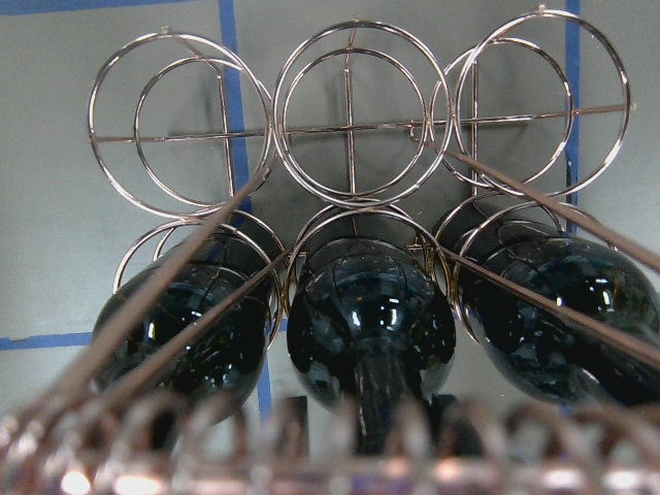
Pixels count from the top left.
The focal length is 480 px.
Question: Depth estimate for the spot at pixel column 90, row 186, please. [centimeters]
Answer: 34.1 cm

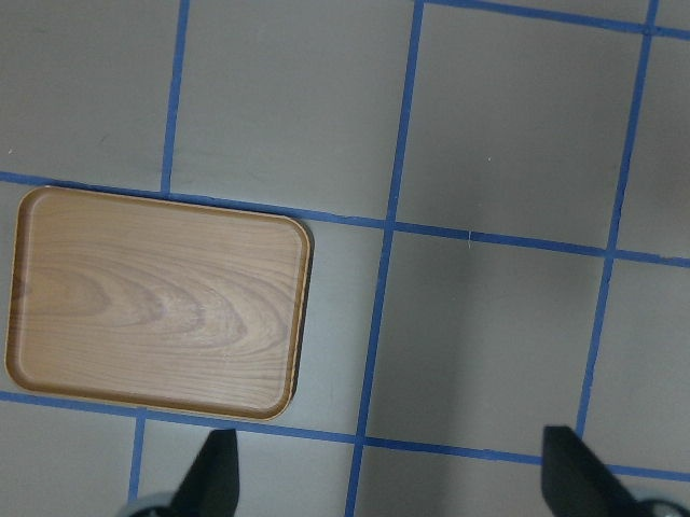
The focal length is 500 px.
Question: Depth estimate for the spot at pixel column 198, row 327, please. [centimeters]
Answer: 54.0 cm

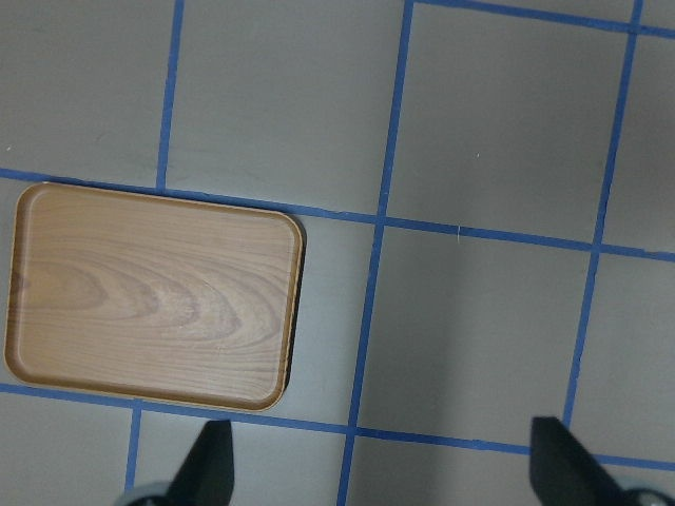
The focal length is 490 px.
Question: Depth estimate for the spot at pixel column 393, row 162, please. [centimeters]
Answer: 53.3 cm

